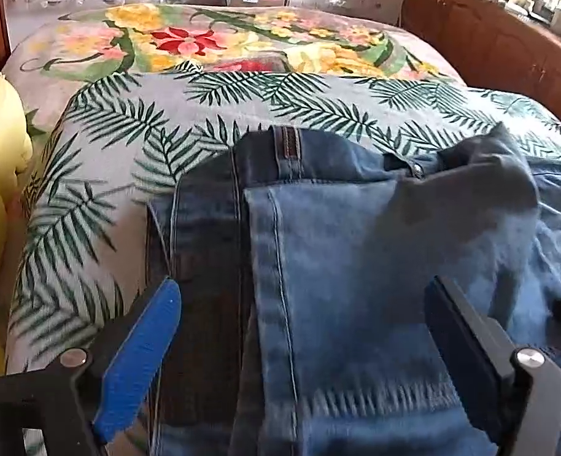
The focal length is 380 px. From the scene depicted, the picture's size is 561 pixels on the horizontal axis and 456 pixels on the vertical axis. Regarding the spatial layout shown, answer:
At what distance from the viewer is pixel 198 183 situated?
0.787ft

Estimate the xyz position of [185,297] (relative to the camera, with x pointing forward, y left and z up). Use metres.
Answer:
(0.196, 0.051, -0.038)

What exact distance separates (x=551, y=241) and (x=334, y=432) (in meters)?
0.256

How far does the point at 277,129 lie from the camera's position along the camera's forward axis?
24.4cm

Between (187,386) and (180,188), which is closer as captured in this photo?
(187,386)

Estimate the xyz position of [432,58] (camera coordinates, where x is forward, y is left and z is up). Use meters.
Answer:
(1.235, -0.566, 0.623)

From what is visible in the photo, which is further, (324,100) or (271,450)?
(324,100)

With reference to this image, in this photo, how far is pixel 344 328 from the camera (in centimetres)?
16.8

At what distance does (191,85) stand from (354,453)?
13.77 inches

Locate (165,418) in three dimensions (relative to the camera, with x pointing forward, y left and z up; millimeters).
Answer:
(155, 53, -89)

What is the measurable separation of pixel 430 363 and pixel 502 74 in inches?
69.26

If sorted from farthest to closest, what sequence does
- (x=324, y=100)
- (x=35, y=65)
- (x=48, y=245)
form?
(x=35, y=65)
(x=324, y=100)
(x=48, y=245)

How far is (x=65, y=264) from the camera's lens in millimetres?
212

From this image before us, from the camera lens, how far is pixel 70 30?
88.9 cm

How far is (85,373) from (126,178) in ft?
0.719

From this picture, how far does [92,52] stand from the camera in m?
0.815

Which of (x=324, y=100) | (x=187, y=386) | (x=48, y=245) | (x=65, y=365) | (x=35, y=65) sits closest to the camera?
(x=65, y=365)

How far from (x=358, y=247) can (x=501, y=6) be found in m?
1.834

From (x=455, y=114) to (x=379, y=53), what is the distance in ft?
2.847

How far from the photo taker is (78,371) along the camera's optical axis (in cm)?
7.1

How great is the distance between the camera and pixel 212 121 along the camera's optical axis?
1.073 ft

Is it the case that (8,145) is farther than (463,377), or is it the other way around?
(8,145)

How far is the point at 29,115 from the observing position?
597mm
